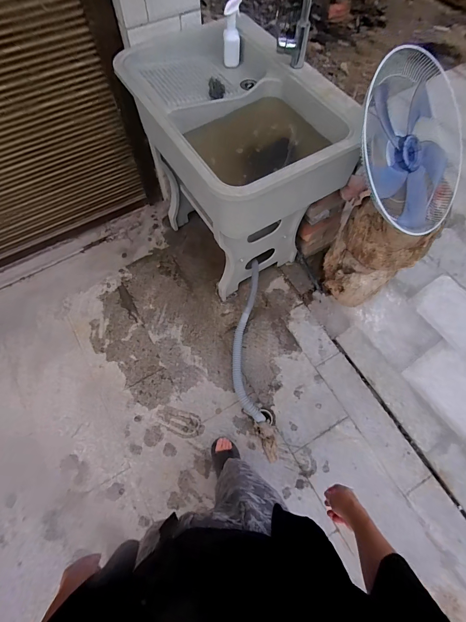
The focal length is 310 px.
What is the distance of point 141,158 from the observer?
142.0 centimetres

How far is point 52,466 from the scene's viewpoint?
1.191 meters

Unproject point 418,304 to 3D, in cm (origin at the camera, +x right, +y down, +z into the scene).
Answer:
(89.4, -3.4, 147.3)

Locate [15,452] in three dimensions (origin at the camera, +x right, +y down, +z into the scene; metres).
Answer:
(-0.855, 0.555, 1.203)

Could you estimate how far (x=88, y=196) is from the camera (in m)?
1.494

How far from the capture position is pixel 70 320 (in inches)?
55.05

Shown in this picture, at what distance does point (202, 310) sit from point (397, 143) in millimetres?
979

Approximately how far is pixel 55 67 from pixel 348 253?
1.244 m

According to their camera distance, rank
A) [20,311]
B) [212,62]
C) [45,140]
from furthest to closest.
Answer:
[20,311], [45,140], [212,62]

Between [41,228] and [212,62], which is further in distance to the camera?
[41,228]

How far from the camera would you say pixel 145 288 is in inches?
58.89

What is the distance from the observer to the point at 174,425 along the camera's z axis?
127.2 cm

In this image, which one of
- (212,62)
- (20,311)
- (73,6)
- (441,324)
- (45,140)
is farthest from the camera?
(441,324)

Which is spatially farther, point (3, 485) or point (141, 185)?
point (141, 185)

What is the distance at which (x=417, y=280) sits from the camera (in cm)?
156.0

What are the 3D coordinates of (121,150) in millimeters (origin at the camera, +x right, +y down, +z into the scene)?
(-495, -717, 1363)

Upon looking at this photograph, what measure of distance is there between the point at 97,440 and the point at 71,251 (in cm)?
91.4

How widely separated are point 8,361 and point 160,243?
2.795ft

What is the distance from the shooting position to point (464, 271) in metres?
1.573

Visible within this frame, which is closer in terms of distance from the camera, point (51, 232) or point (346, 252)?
point (346, 252)

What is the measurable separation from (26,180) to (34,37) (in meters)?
0.563

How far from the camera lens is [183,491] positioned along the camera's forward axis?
1182 mm

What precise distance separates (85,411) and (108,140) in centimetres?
115.5
